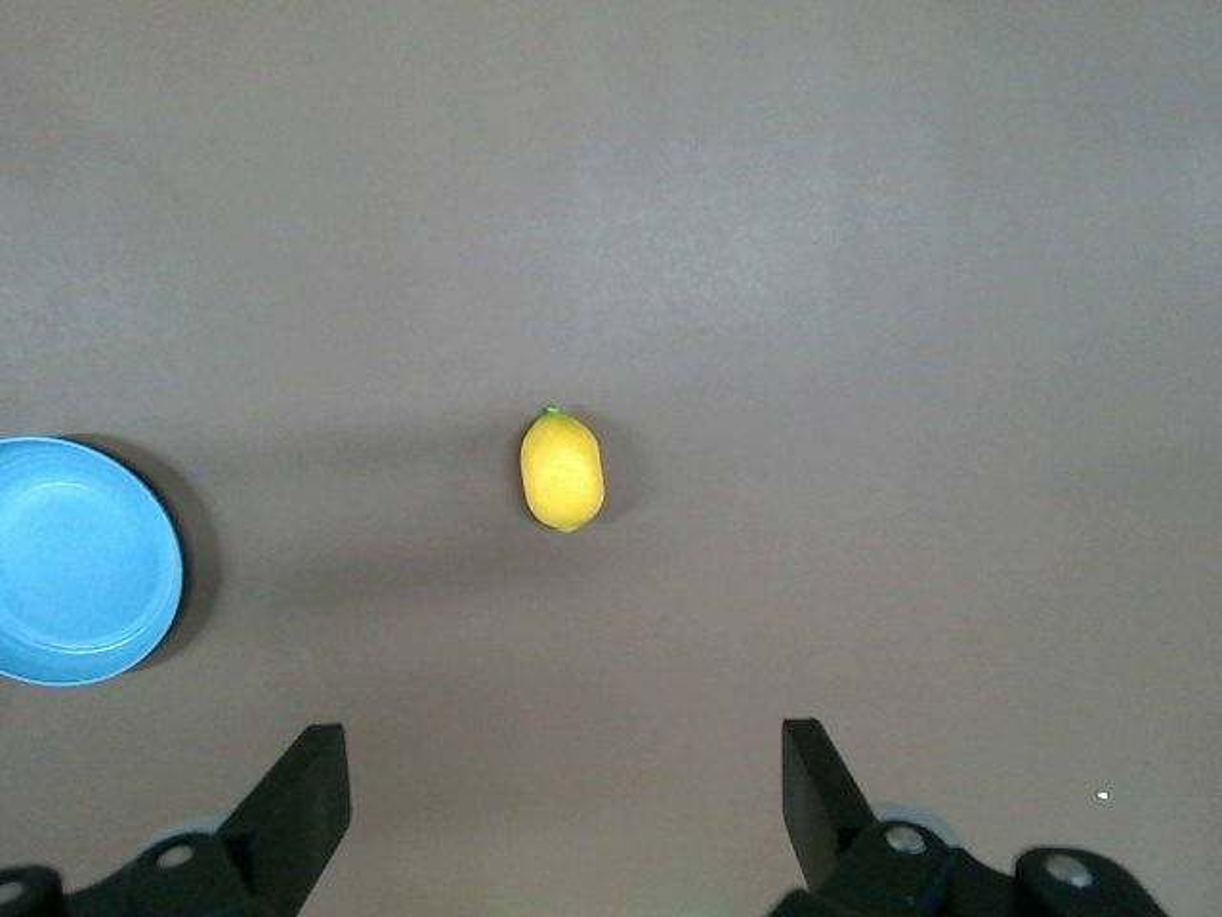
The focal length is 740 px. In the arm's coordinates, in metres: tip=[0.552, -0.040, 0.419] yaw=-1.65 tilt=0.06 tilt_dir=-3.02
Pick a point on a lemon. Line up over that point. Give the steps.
Lemon: at (562, 463)
Going straight down, the gripper lands at: (589, 458)
Gap right in the image ~ -0.019 m
Gap up in the image ~ -0.003 m
Image right, in the arm's axes = (cos(yaw), sin(yaw)) = (cos(-1.65), sin(-1.65)) = (-0.079, -0.997)
Image up, in the arm's axes = (-sin(yaw), cos(yaw)) = (0.997, -0.079)
Move = gap right * image right + gap up * image up = -0.019 * (-0.079, -0.997) + (-0.003) * (0.997, -0.079) = (-0.001, 0.019) m
Target = tip + move = (0.552, -0.040) + (-0.001, 0.019) = (0.551, -0.021) m
Distance to move = sqrt((-0.001)**2 + 0.019**2) = 0.019 m
Lined up before the move (within 0.02 m)? 0.019 < 0.02, so yes
